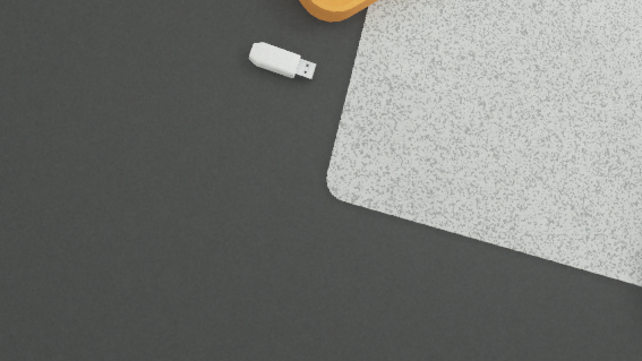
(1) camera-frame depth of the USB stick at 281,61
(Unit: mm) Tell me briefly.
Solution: Approximately 345 mm.
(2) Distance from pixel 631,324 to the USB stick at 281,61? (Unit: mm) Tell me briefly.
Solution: roughly 311 mm
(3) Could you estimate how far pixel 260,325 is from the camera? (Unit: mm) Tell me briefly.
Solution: 312 mm from the camera.
